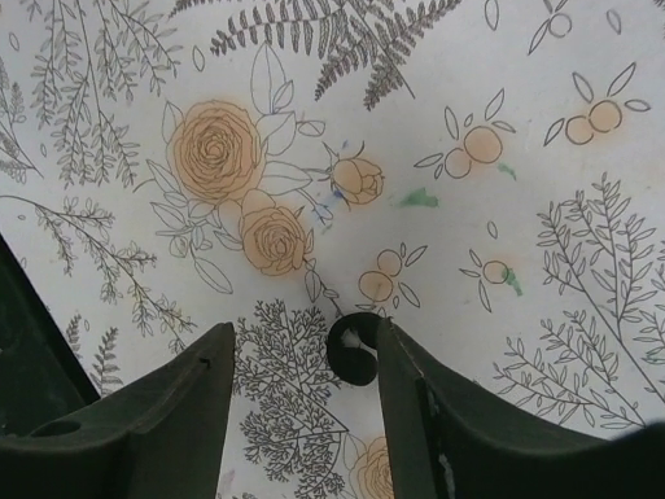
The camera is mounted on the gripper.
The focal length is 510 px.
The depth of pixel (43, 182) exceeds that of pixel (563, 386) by 45 mm.
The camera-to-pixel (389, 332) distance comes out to 141 mm.
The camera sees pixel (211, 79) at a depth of 194 mm.
